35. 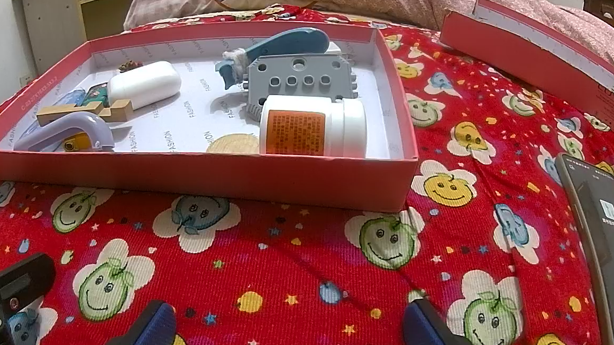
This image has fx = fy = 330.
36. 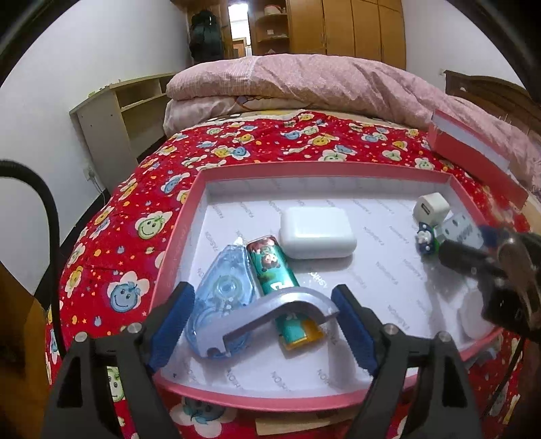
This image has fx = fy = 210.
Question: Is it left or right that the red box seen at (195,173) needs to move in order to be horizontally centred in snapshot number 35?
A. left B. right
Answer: B.

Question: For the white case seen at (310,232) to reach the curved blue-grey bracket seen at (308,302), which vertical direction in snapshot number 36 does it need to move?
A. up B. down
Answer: B.

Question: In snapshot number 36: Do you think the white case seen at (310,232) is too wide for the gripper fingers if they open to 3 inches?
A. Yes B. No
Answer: B.

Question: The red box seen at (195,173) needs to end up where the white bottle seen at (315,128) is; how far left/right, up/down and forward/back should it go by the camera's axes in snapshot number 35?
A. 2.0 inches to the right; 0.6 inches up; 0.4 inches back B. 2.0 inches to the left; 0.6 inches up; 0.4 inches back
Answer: A.

